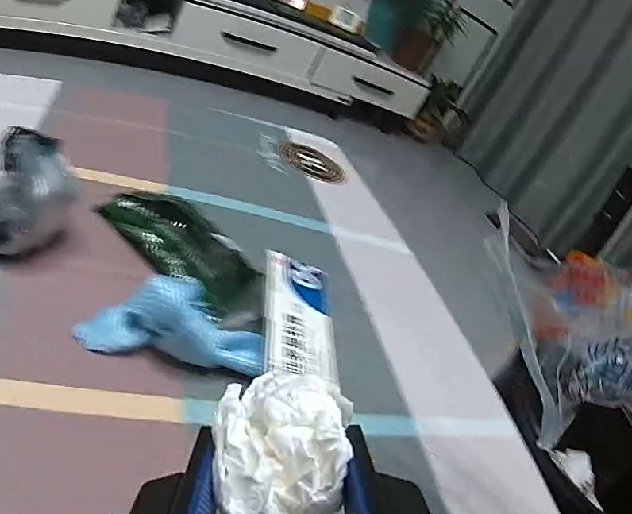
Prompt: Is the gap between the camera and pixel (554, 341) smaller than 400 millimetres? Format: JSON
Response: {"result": true}

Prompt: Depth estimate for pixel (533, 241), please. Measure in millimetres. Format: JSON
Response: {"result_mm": 2244}

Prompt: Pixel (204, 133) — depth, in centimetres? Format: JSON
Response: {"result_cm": 50.2}

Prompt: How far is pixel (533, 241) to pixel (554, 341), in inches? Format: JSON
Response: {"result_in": 89.4}

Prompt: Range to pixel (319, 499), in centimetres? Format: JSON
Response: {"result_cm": 9.6}

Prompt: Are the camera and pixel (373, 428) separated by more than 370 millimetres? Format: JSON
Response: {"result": false}

